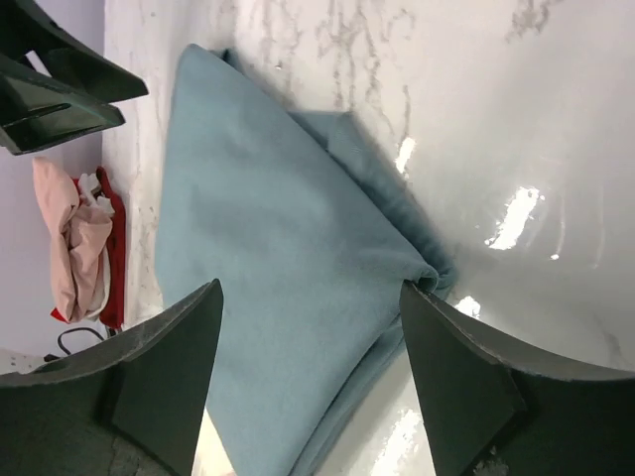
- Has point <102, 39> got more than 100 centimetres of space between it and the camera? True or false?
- False.
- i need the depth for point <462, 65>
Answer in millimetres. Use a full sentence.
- Point <462, 65> lies at roughly 148 millimetres from the camera.
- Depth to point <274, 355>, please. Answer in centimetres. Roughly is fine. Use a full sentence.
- Point <274, 355> sits 22 centimetres from the camera.
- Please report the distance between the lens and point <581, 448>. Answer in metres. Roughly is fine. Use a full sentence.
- From where the picture was taken, point <581, 448> is about 0.05 metres away.
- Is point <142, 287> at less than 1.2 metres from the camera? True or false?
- True.
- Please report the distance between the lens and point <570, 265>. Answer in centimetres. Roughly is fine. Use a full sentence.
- Looking through the camera, point <570, 265> is about 12 centimetres away.
